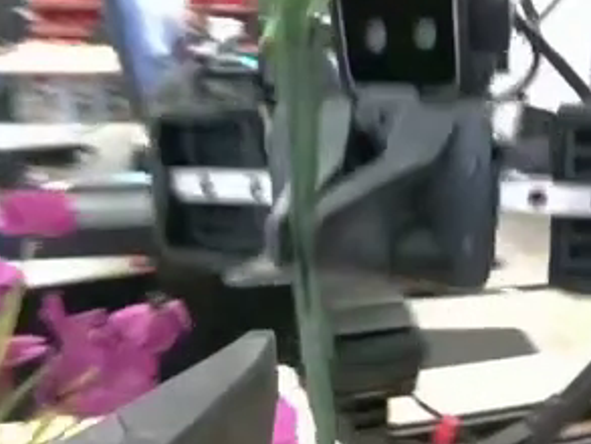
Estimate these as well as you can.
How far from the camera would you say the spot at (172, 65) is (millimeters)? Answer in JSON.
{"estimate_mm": 892}
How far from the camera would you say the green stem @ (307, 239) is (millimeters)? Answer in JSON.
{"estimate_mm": 154}
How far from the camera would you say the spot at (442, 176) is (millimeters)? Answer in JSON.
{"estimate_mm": 194}
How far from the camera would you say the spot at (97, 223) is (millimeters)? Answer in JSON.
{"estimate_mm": 753}
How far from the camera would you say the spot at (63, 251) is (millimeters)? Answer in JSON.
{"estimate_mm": 768}
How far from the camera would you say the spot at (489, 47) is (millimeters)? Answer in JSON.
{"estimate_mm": 227}
